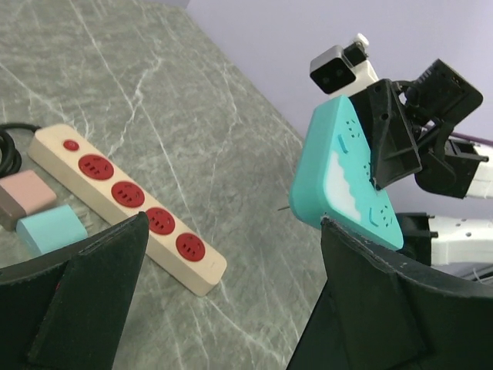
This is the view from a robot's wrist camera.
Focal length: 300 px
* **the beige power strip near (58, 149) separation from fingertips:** 25.3 centimetres
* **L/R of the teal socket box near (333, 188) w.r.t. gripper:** Right
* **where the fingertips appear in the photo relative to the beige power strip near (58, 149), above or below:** Below
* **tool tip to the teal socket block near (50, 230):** 20.4 centimetres
